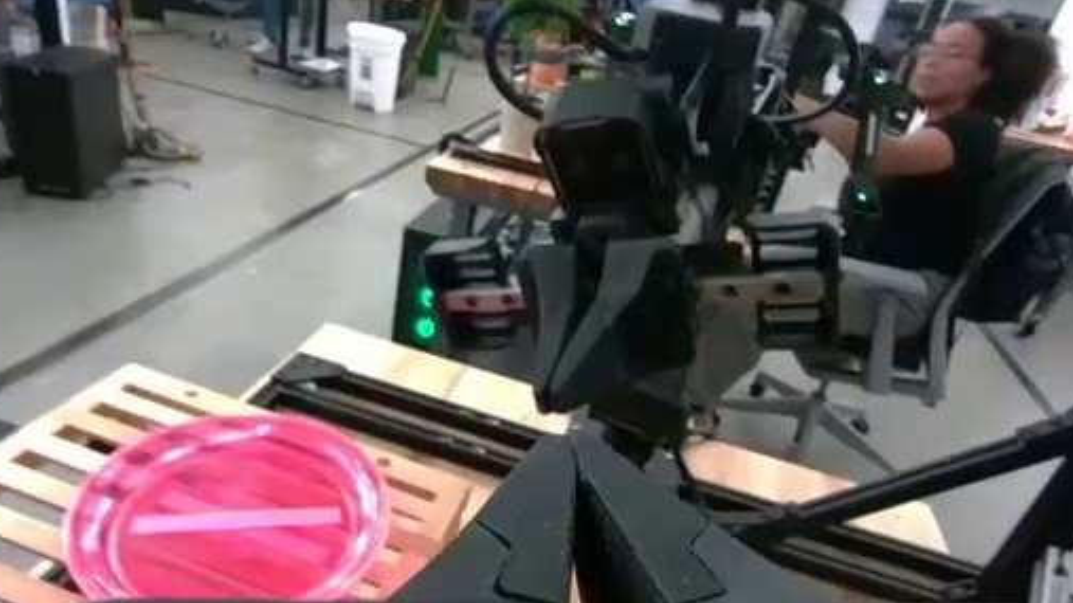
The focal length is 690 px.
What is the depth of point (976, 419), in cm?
286.1
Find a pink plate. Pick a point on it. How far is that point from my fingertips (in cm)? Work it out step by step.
Where the fingertips would meet: at (577, 467), depth ≈ 11.0 cm
Pink plate: at (229, 510), depth ≈ 36.8 cm
Forward = object depth - fingertip depth = 36.8 - 11.0 = 25.8 cm
Right of the fingertips ≈ -16.3 cm
Down from the fingertips ≈ 6.9 cm
Straight-line distance = sqrt(forward^2 + right^2 + down^2) = sqrt(25.8^2 + (-16.3)^2 + 6.9^2) = 31.3 cm
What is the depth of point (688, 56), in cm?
31.3
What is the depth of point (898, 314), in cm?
176.1
